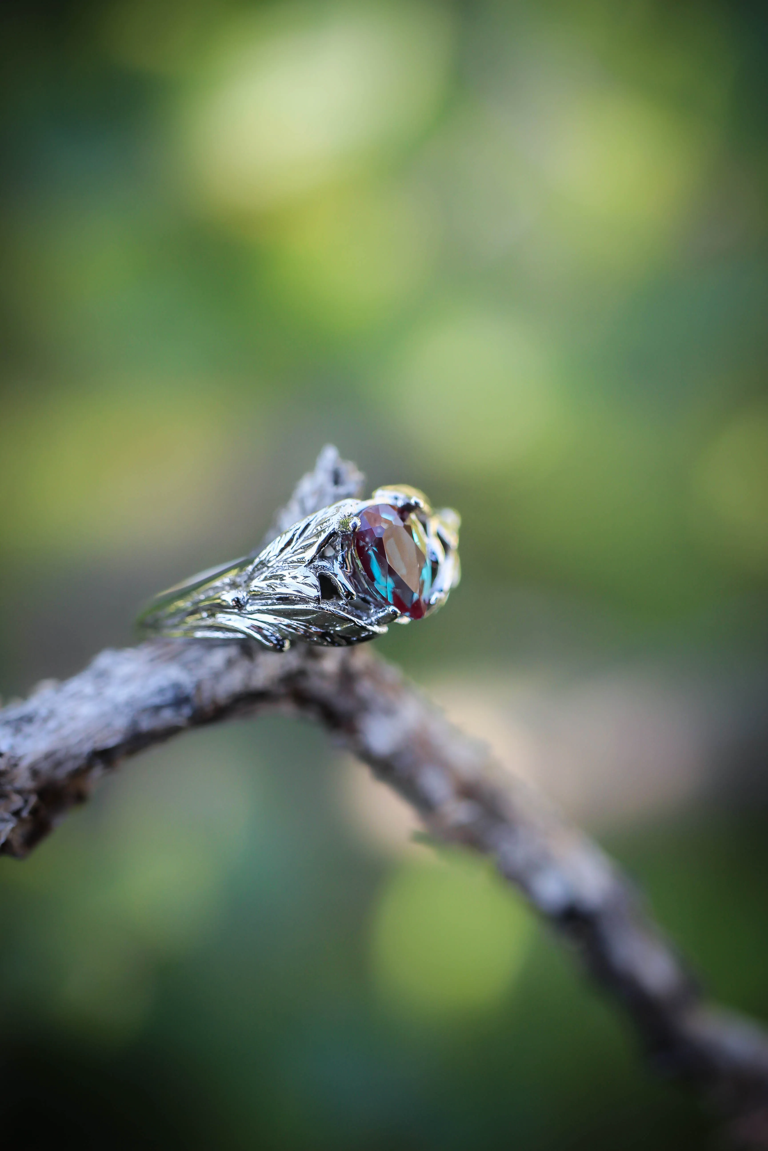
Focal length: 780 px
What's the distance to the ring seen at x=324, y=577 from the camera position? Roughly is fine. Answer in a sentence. Its depth is about 0.05 metres.
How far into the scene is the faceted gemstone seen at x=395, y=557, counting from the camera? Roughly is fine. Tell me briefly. 0.05 metres, roughly.
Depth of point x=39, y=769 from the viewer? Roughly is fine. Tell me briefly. Roughly 0.05 metres from the viewpoint.
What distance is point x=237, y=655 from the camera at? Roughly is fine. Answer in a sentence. I'd say 0.06 metres.
